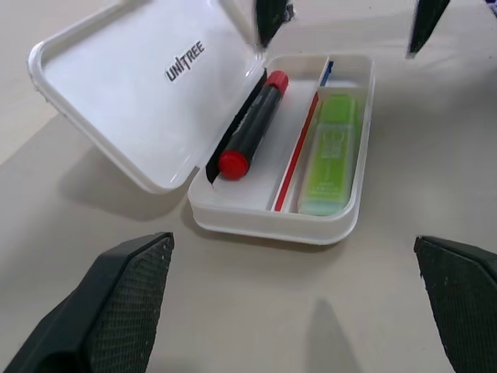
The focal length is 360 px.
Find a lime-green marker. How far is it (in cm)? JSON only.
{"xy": [325, 192], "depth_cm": 18.7}
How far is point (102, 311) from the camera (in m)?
0.062
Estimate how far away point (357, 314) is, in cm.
15.5
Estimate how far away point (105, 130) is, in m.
0.172
